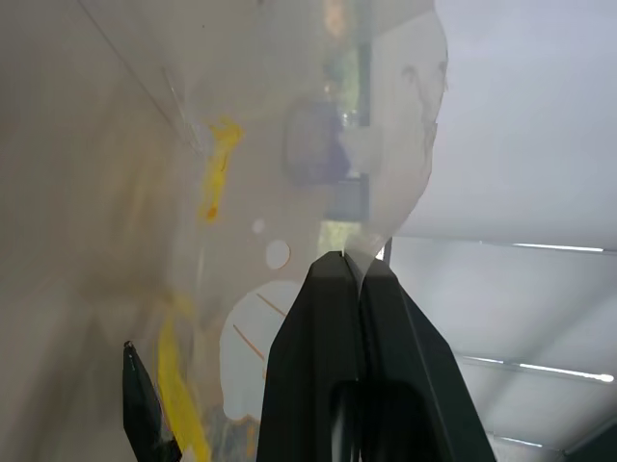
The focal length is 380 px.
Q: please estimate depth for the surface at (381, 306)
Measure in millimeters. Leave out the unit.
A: 69
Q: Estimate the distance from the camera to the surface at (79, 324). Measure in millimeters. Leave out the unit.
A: 167
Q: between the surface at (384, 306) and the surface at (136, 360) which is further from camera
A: surface at (136, 360)
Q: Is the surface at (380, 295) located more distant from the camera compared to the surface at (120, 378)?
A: no
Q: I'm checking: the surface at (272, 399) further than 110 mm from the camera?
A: no
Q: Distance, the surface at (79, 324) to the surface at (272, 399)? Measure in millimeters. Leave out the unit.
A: 144
